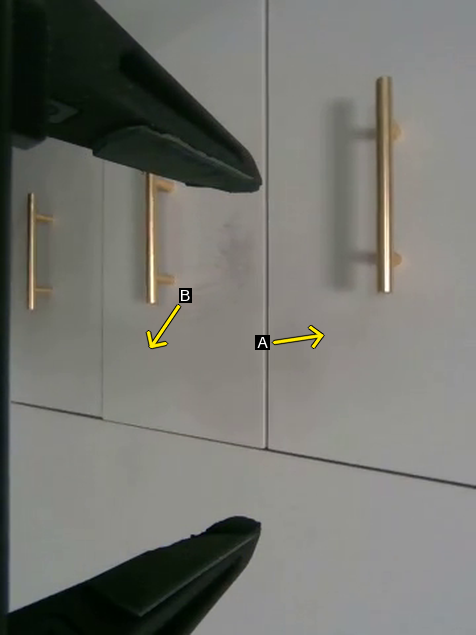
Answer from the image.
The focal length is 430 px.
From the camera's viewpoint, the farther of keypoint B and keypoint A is keypoint B.
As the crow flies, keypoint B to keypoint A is 21 cm.
